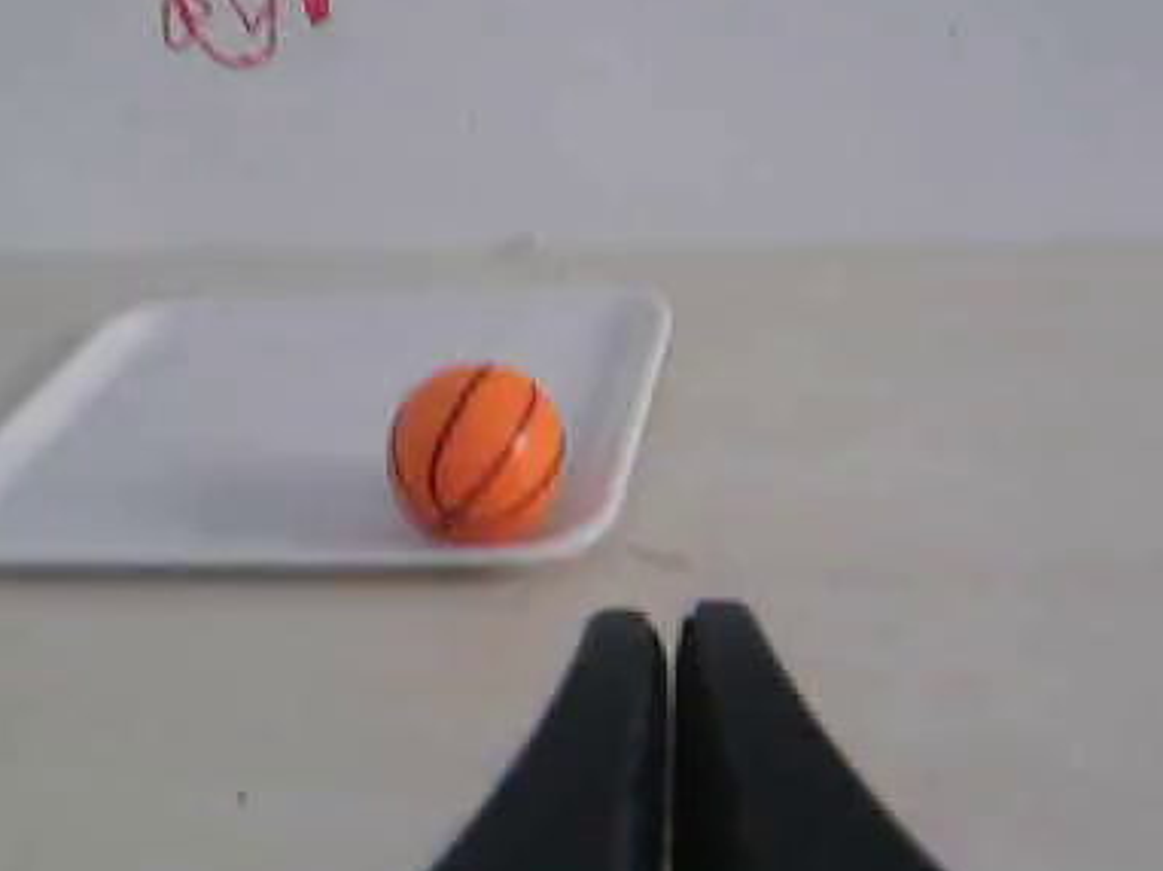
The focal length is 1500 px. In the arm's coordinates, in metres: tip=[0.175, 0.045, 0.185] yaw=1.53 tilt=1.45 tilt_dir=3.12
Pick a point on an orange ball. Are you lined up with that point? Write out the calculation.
Orange ball: at (479, 452)
Spot straight below the gripper: below the picture
Gap right in the picture ≈ -0.075 m
Gap up in the picture ≈ 0.317 m
Picture right, in the arm's axes = (cos(yaw), sin(yaw)) = (cos(1.53), sin(1.53)) = (0.041, 0.999)
Picture up, in the arm's axes = (-sin(yaw), cos(yaw)) = (-0.999, 0.041)
Move = gap right · picture right + gap up · picture up = -0.075 · (0.041, 0.999) + 0.317 · (-0.999, 0.041) = (-0.320, -0.062) m
Goal = tip + move = (0.175, 0.045) + (-0.320, -0.062) = (-0.145, -0.017) m
Distance to move = √((-0.320)² + (-0.062)²) = 0.326 m
Lined up (within 0.02 m)? 0.326 ≥ 0.02, so no
